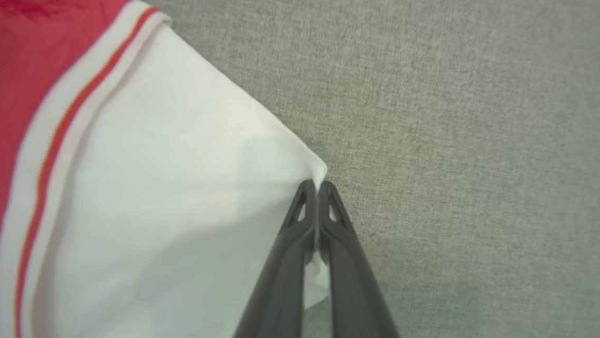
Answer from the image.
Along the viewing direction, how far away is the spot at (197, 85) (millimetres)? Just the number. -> 101
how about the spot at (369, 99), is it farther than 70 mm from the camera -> Yes.
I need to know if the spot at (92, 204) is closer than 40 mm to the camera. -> No.
